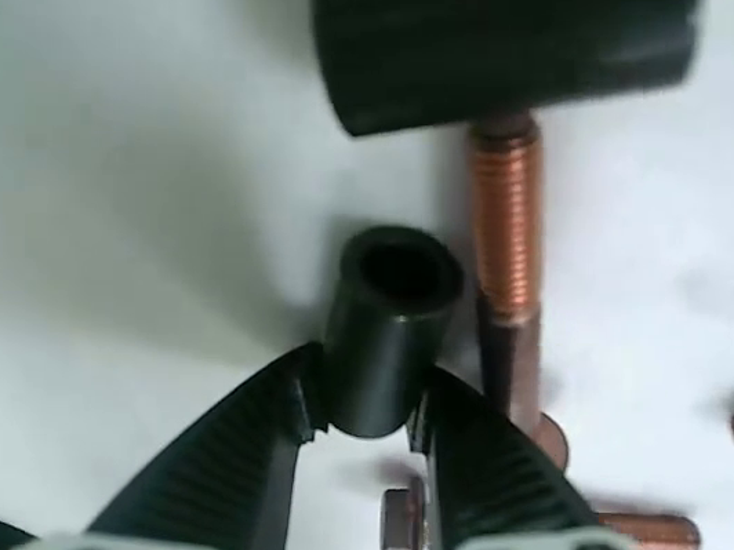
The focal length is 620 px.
Say the depth of the larger black sleeve located at (502, 33). Measure in m. Reply in plain English.
=> Approximately 0.066 m.
Say the depth of the copper bolt located at (505, 223). Measure in m. Reply in plain English.
=> Approximately 0.087 m.
Say the depth of pixel (404, 397). Measure in m. Reply in plain English.
=> Approximately 0.113 m.
Say the depth of pixel (593, 182). Measure in m. Reply in plain English.
=> Approximately 0.088 m.
Say the depth of the short black sleeve located at (387, 330). Measure in m. Reply in plain English.
=> Approximately 0.097 m.
Say the depth of pixel (713, 250). Measure in m. Reply in plain English.
=> Approximately 0.093 m.
Find the distance between the copper bolt located at (505, 223) and the larger black sleeve located at (502, 33). Measure in m. Reply in plain English.
=> I'd say 0.028 m.
Between pixel (713, 250) and pixel (226, 59), how far is it? Measure in m. Reply in plain English.
=> Approximately 0.076 m.
